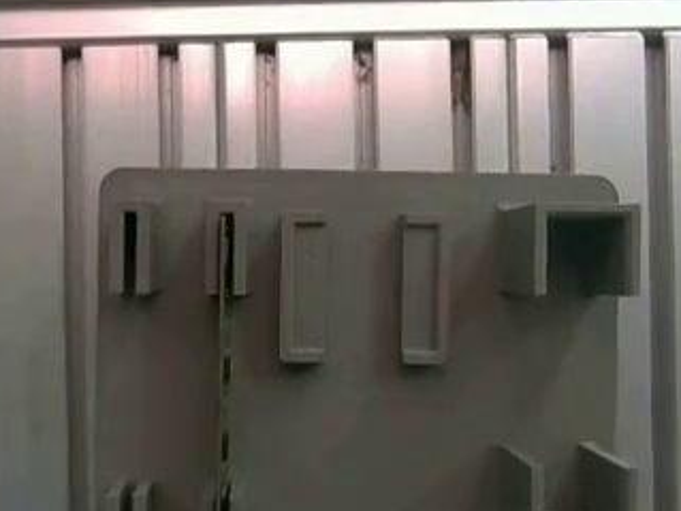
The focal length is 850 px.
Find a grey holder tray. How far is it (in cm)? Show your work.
Pixel: (421, 319)
Endpoints: (90, 439), (613, 447)
Apparent size = sqrt((613 - 90)^2 + (447 - 439)^2) = 523 px
Physical size ≈ 20.8 cm
Depth = focal length * physical size / apparent size = 850 * 20.8 / 523 = 33.8 cm
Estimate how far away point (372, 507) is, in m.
0.335
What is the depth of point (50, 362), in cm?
34.4
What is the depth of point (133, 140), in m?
0.345
